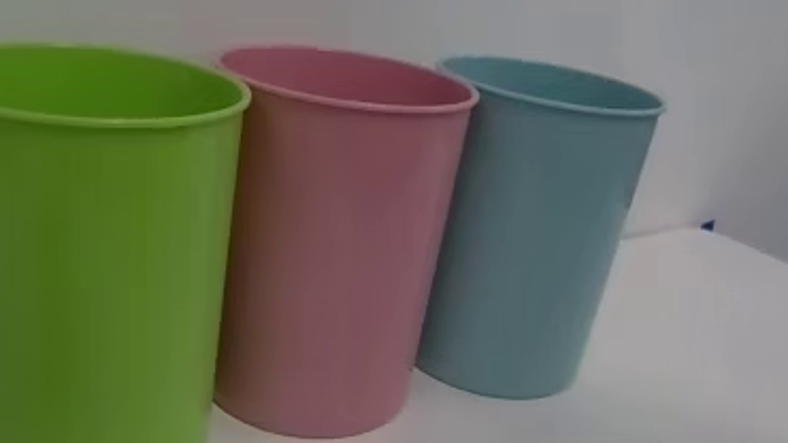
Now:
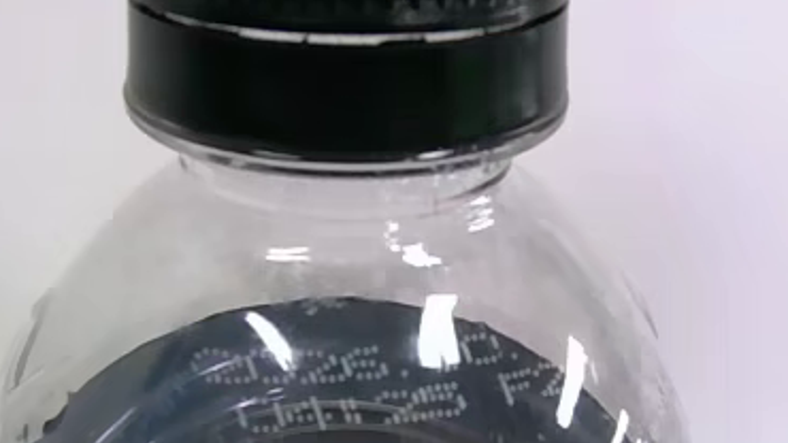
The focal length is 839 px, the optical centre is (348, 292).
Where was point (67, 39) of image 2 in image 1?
out of view
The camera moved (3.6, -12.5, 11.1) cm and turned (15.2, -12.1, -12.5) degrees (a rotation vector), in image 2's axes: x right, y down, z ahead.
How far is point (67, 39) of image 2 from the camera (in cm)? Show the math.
Same point in image 1: out of view, so can't triangulate
Estimated depth: about 36.1 cm
